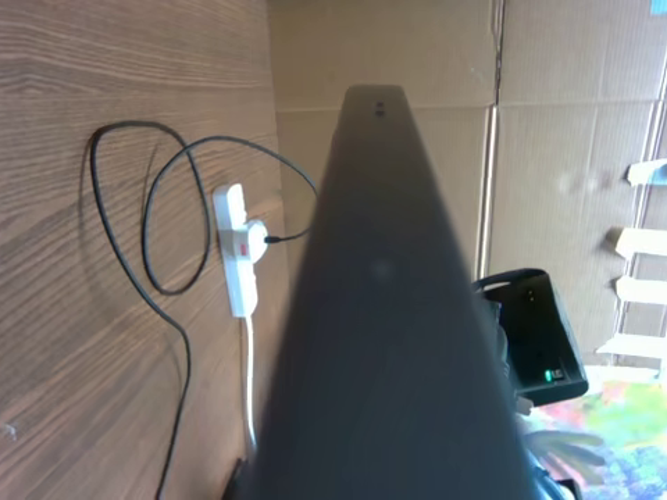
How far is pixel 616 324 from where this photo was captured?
100.1 centimetres

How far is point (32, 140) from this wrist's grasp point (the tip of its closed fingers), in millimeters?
335

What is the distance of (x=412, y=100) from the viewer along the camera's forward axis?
2.961ft

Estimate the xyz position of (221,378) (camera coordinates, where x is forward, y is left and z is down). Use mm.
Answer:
(666, 165, 190)

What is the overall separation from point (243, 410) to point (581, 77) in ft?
2.832

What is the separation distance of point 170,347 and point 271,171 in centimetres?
48.8

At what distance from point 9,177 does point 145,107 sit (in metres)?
0.191

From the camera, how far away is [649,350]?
3.325 feet

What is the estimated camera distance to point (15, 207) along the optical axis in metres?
0.310

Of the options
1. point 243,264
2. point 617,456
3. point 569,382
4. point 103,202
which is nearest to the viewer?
point 569,382

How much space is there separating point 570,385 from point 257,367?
0.661m

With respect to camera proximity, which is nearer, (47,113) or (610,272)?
(47,113)

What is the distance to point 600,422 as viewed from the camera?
1098 mm

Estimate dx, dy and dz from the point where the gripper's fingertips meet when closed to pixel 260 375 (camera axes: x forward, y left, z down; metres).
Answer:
(0.744, 0.135, 0.199)

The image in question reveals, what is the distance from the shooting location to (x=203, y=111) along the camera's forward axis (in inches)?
23.71

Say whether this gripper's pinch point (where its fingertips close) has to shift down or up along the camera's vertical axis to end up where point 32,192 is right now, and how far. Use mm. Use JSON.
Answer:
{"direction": "up", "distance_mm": 75}

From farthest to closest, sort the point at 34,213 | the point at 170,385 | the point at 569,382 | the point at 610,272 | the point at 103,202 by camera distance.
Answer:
the point at 610,272, the point at 170,385, the point at 103,202, the point at 34,213, the point at 569,382

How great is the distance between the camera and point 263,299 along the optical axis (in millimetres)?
863

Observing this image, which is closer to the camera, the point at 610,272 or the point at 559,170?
the point at 559,170

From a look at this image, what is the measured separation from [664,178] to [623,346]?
389 millimetres

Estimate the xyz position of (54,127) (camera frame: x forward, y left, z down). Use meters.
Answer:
(0.345, 0.213, -0.094)

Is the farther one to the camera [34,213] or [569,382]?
[34,213]

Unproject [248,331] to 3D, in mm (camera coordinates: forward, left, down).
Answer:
(757, 143, 136)

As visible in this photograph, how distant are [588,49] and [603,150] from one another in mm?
195

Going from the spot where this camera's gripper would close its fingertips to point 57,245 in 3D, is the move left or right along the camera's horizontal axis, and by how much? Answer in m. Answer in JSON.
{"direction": "left", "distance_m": 0.213}

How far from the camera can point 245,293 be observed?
0.703m

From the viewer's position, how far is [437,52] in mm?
867
